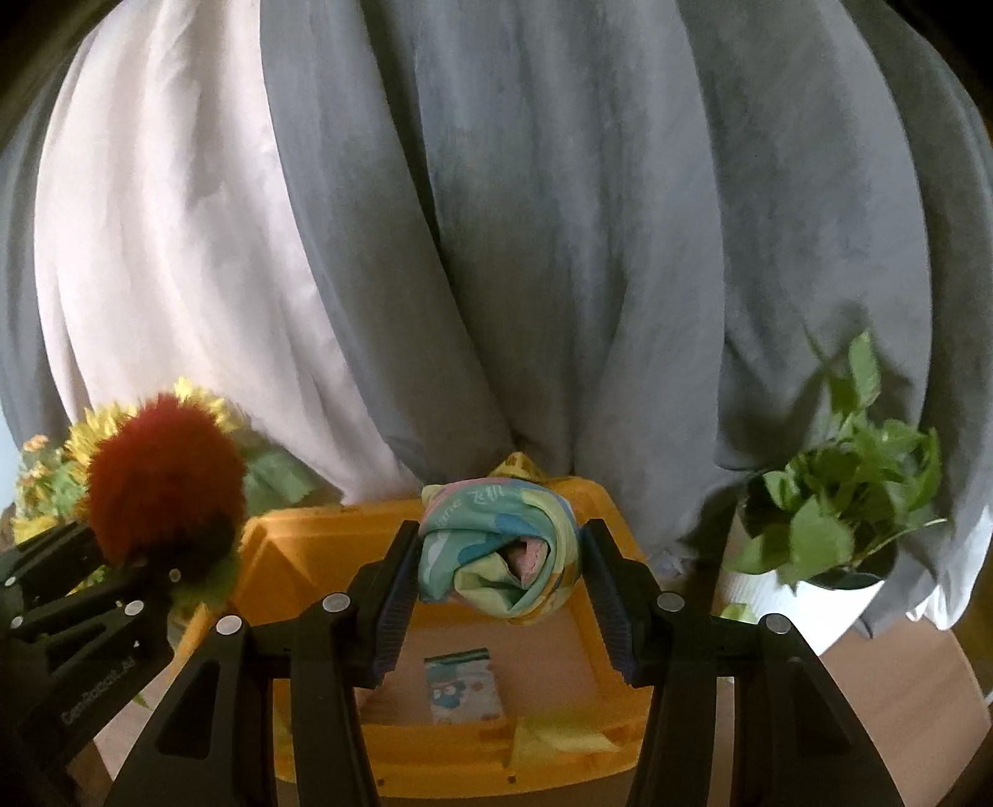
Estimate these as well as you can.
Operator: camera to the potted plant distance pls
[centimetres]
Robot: 13.6
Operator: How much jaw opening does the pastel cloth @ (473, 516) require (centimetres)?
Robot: 4.2
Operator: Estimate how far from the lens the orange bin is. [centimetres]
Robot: 25.0
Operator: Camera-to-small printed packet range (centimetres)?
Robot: 22.5
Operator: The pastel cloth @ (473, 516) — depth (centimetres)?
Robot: 9.7
